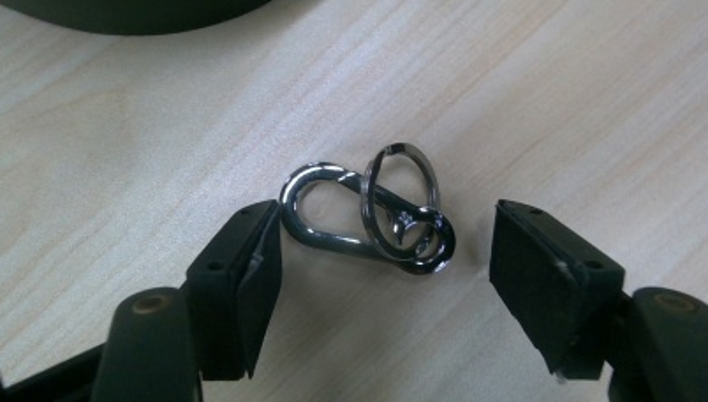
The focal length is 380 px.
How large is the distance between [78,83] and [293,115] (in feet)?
0.193

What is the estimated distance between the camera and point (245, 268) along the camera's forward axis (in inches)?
2.75

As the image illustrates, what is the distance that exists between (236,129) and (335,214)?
0.036 m

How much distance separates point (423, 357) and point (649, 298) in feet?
0.206

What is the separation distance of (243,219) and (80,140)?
0.059 metres

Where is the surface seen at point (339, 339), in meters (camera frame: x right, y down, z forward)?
(-0.004, 0.040, 0.109)

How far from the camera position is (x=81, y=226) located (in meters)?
0.103

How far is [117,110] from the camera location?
104 millimetres

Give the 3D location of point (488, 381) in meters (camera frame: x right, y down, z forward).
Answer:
(0.040, 0.054, 0.113)

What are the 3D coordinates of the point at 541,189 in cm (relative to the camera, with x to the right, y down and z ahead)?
(5.6, -0.3, 11.5)

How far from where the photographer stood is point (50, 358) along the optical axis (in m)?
0.101

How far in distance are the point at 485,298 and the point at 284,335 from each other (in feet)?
0.195

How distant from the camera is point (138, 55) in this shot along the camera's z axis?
10.5 cm

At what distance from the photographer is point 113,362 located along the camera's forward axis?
5.3cm

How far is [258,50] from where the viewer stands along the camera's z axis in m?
0.108

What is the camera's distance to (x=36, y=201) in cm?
10.2

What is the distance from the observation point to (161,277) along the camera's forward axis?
104 mm
